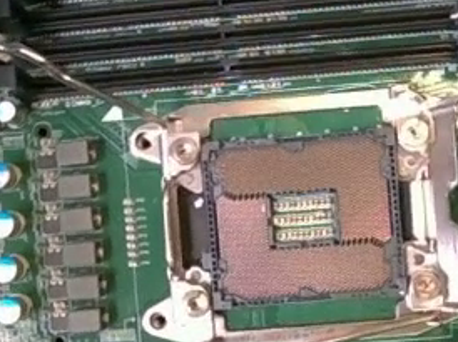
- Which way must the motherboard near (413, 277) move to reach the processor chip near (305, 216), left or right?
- left
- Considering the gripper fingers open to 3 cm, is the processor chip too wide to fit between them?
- yes
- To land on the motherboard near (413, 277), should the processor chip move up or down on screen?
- down
